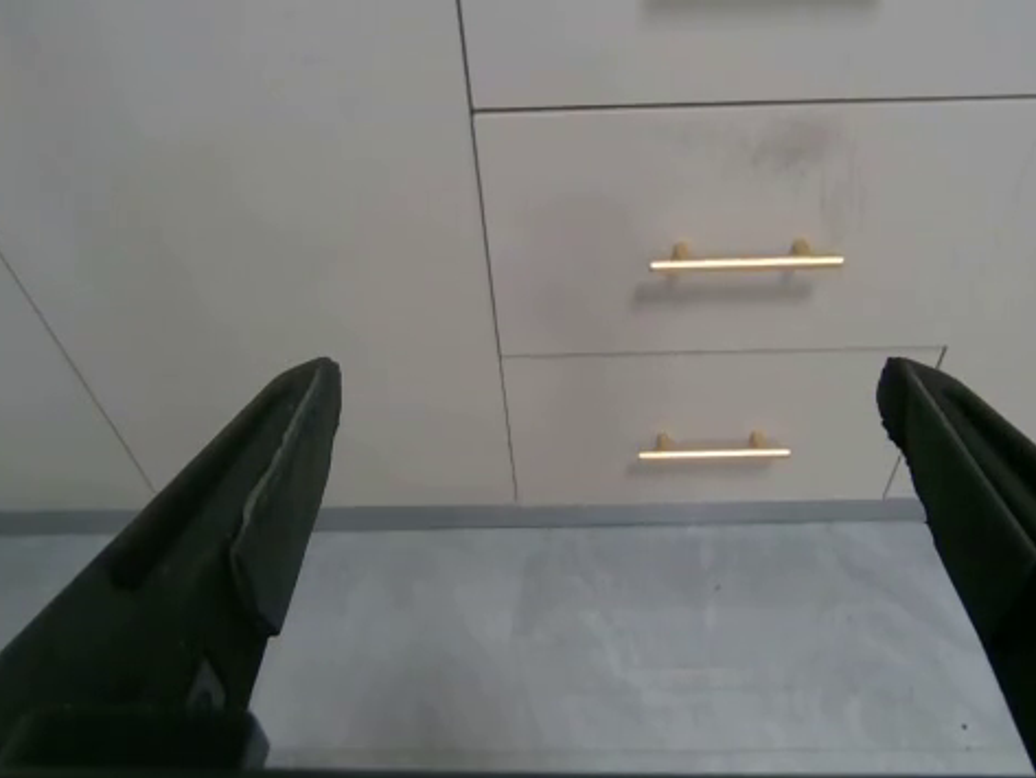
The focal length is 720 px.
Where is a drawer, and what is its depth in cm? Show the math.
Location: (868, 178)
Edges: (489, 236), (995, 222)
Size in the image = √((995 - 489)² + (236 - 222)²) = 506 px
True size ≈ 39.2 cm
Depth = focal length × true size / size in the image = 720 × 39.2 / 506 = 55.8 cm
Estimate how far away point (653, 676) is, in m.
0.70
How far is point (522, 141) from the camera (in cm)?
50.0
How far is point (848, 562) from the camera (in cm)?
76.8
